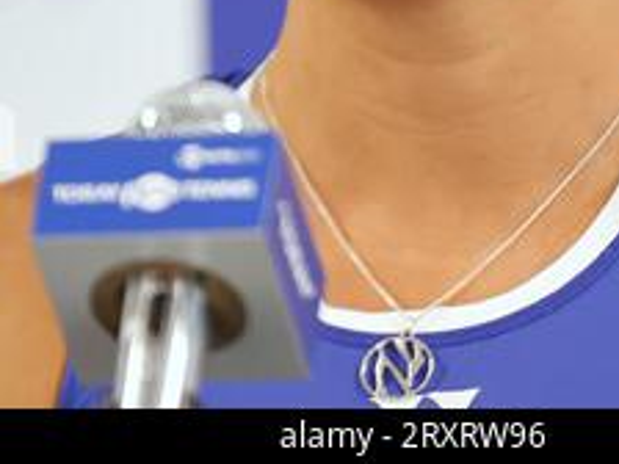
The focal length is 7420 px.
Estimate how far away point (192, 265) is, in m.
1.953
